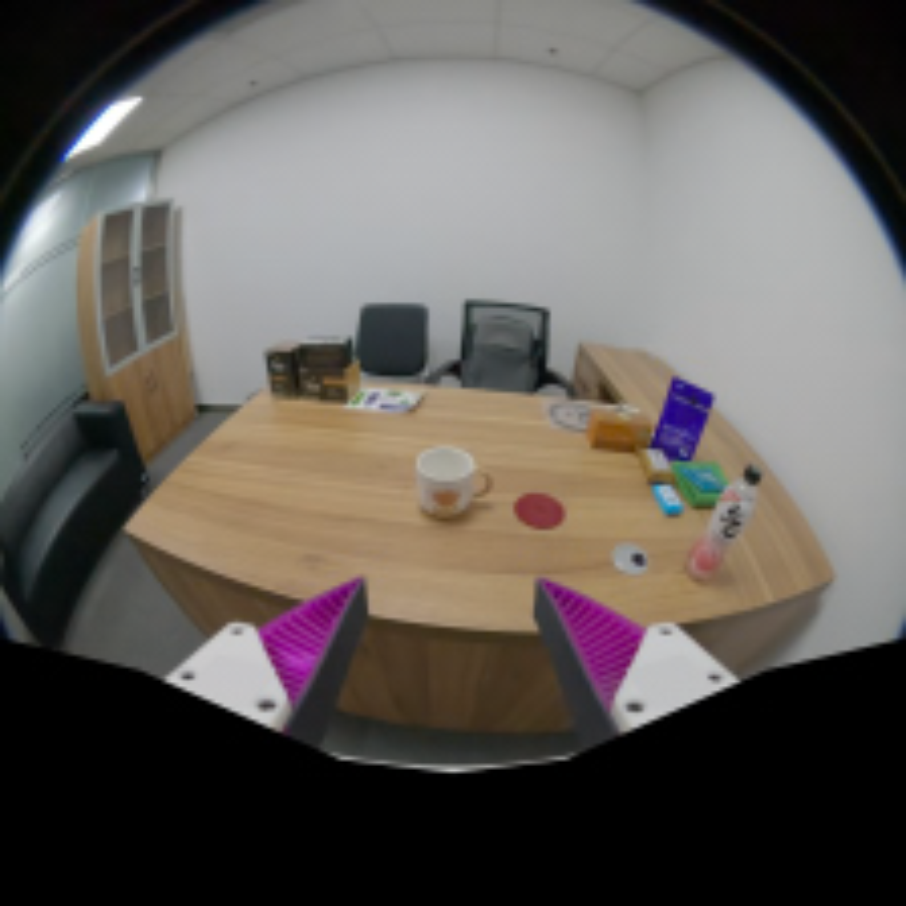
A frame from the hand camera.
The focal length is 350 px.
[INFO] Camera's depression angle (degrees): 33°
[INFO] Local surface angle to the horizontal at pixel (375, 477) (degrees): 0°
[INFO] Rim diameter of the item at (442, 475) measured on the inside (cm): 8 cm
